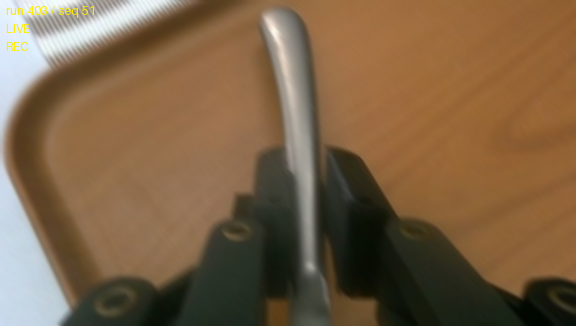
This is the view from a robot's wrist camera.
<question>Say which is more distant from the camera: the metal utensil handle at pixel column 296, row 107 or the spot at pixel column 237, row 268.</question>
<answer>The metal utensil handle at pixel column 296, row 107.</answer>
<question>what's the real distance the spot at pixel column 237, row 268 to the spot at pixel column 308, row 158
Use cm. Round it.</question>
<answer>~5 cm.</answer>
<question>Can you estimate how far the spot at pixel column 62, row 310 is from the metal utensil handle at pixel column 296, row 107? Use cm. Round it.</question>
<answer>~11 cm.</answer>
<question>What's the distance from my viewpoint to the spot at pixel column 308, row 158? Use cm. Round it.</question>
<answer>~10 cm.</answer>
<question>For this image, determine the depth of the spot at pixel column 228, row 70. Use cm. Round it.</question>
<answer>~15 cm.</answer>
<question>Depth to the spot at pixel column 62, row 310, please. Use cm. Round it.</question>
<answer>~12 cm.</answer>
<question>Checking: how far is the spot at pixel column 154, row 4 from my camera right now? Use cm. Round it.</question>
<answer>~16 cm.</answer>
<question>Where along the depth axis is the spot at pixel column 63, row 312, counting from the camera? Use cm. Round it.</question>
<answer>~12 cm.</answer>
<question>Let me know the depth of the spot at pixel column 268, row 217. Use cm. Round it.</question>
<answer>~8 cm.</answer>
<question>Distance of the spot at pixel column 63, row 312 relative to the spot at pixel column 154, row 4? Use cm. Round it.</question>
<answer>~14 cm.</answer>
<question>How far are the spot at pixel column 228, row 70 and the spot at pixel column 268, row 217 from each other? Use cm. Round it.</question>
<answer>~9 cm.</answer>
